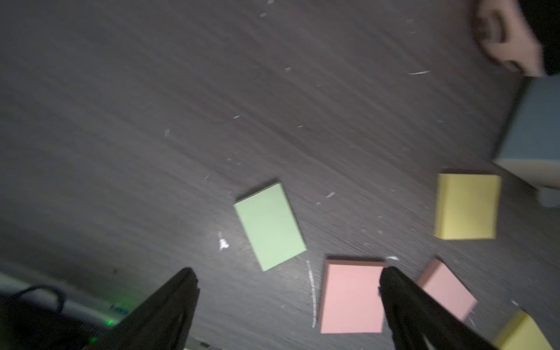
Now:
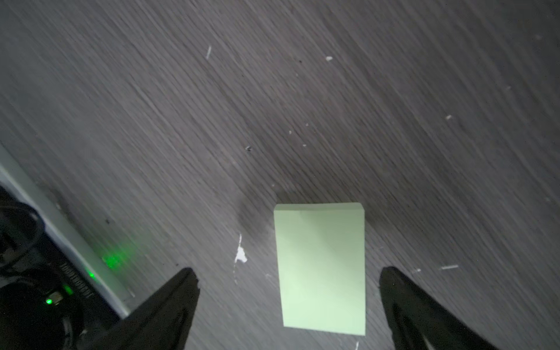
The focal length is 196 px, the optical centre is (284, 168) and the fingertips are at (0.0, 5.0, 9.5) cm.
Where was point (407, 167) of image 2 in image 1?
[292, 155]
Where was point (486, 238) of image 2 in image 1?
[338, 173]
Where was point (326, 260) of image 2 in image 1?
[271, 219]
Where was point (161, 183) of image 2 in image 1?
[153, 222]
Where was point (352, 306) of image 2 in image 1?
[292, 236]
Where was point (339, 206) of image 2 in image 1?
[269, 187]
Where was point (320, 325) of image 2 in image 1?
[282, 257]
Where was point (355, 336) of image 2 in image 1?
[301, 253]
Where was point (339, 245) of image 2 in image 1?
[275, 206]
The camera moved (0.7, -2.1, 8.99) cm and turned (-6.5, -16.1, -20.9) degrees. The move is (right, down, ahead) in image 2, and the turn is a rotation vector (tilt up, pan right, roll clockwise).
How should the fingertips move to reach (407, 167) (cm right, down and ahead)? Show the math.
Match in image 1: (292, 155)
Lens distortion: small
With the camera's turn undone = (292, 155) rotated by (6.5, 16.1, 20.9) degrees = (357, 146)
Parallax in x = 357 - 407 = -50 px
Pixels from centre = 357 - 284 = 73 px
Depth = (focal length × move right - pixels from centre × move ahead) / parallax = (196 × 0.7 - 73 × 8.99) / (-50) = (137.2 - 656.27) / (-50) = -519.07 / (-50) = 10.4 cm
Right of the camera = (x - centre x) × depth / focal length = (407 - 284) × 10.4 / 196 = 6.5 cm
Down from the camera = (y - centre y) × depth / focal length = (167 - 168) × 10.4 / 196 = -0.1 cm
From the fingertips = (right, down, depth) - fingertips = (6.5, -0.1, 10.4) - (0.0, 5.0, 9.5) = (6.5, -5.1, 0.9) cm
Between the fingers? no
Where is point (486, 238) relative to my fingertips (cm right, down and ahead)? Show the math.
Match in image 1: (338, 173)
Lens distortion: small
With the camera's turn undone = (338, 173) rotated by (6.5, 16.1, 20.9) degrees = (401, 182)
Parallax in x = 401 - 486 = -85 px
Pixels from centre = 401 - 284 = 117 px
Depth = (focal length × move right - pixels from centre × move ahead) / parallax = (196 × 0.7 - 117 × 8.99) / (-85) = (137.2 - 1051.83) / (-85) = -914.63 / (-85) = 10.8 cm
Right of the camera ≈ 11.2 cm
Down from the camera ≈ 3.6 cm
From the fingertips = (right, down, depth) - fingertips = (11.2, 3.6, 10.8) - (0.0, 5.0, 9.5) = (11.2, -1.4, 1.3) cm
Between the fingers? no
